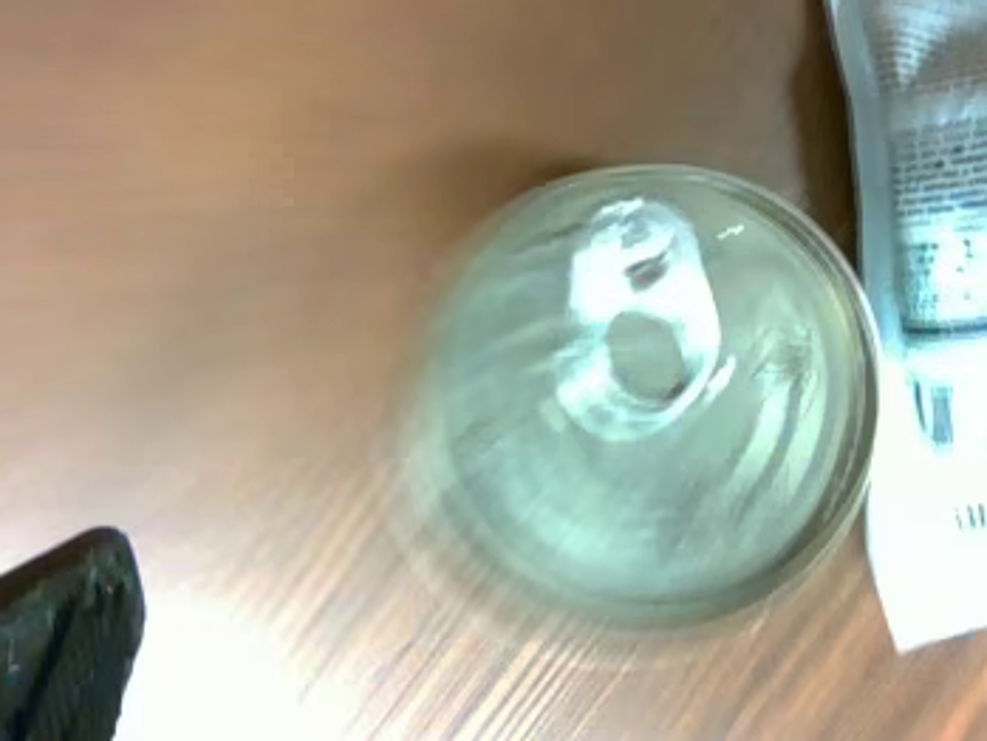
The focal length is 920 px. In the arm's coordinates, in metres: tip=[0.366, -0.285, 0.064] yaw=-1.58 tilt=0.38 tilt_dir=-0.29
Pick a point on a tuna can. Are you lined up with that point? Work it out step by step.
Tuna can: at (651, 383)
Spot straight below the gripper: (538, 406)
Gap right in the image ≈ 0.021 m
Gap up in the image ≈ 0.004 m
Image right, in the arm's axes = (cos(yaw), sin(yaw)) = (cos(-1.58), sin(-1.58)) = (-0.009, -1.000)
Image up, in the arm's axes = (-sin(yaw), cos(yaw)) = (1.000, -0.009)
Move = gap right × image right + gap up × image up = 0.021 × (-0.009, -1.000) + 0.004 × (1.000, -0.009) = (0.004, -0.021) m
Goal = tip + move = (0.366, -0.285) + (0.004, -0.021) = (0.370, -0.306) m
Length of the move = √(0.004² + (-0.021)²) = 0.021 m
Lined up (within 0.02 m)? 0.021 ≥ 0.02, so no
